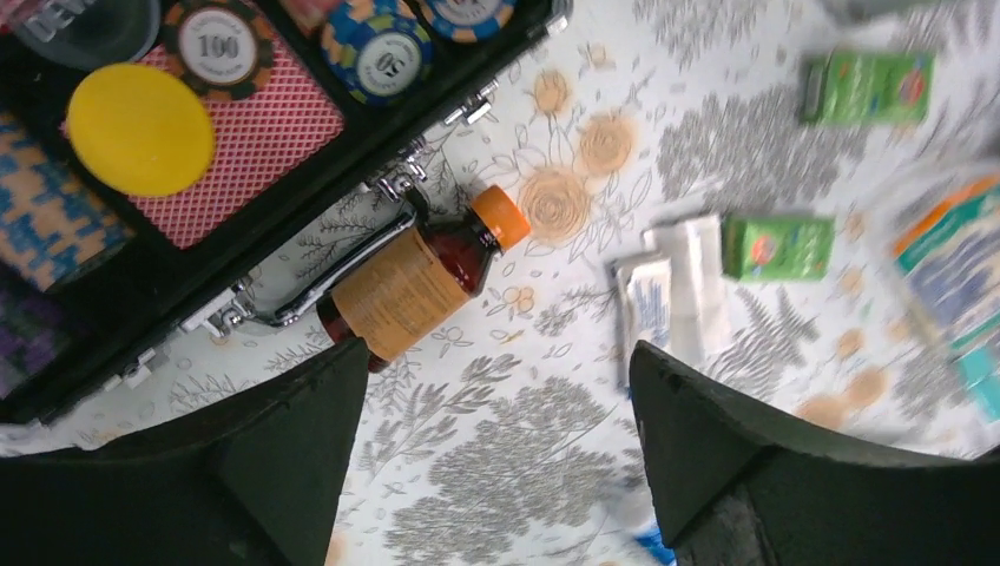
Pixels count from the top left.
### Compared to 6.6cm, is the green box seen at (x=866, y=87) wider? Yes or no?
No

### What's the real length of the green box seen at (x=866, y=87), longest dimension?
6.2cm

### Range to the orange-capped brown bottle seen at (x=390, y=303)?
21.7cm

